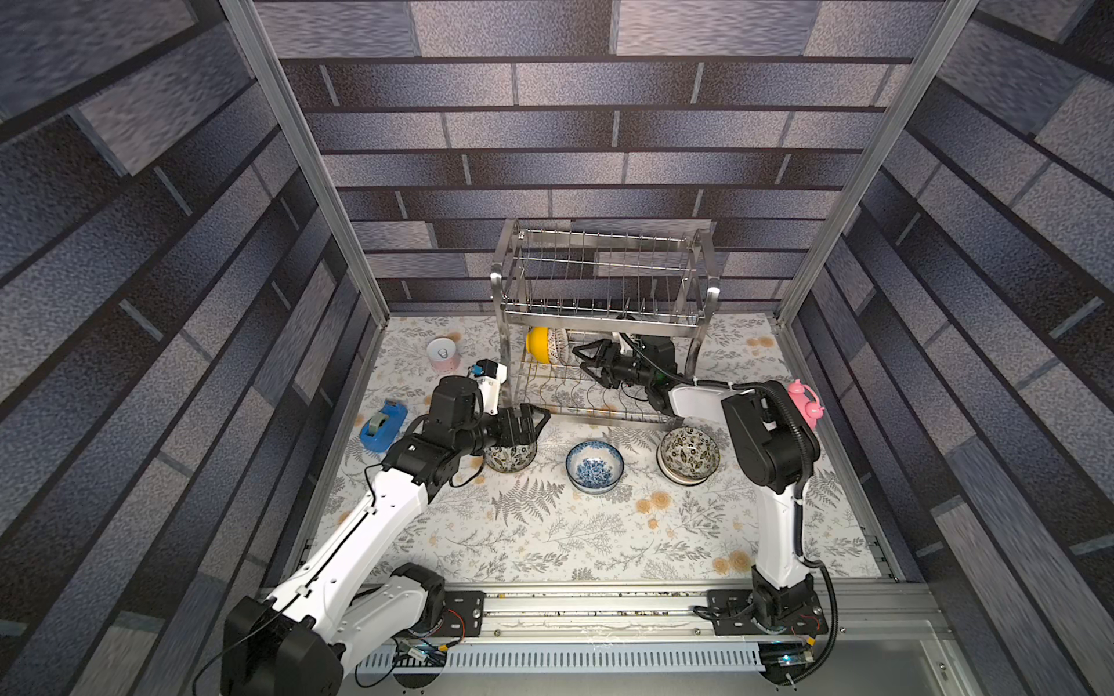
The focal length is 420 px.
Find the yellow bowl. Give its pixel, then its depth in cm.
(537, 340), 102.6 cm
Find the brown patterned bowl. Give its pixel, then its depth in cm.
(560, 337), 111.1 cm
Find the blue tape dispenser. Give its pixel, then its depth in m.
(385, 426), 0.960 m
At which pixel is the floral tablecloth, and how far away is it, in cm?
(599, 504), 88.8 cm
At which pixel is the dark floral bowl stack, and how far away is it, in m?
(686, 456), 0.904 m
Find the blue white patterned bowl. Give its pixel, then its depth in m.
(593, 467), 0.905 m
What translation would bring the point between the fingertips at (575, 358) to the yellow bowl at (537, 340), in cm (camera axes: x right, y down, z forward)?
-9.1, -4.2, 6.7
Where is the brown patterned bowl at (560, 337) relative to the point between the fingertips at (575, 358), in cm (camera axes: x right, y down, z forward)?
-3.7, -5.3, 15.2
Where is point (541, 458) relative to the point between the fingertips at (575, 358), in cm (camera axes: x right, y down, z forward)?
-7.8, 22.7, -0.7
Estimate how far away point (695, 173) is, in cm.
96.4
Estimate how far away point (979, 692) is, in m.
0.691
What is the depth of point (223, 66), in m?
0.686
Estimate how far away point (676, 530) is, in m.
0.850
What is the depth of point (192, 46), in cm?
62.7
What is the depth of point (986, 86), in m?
0.669
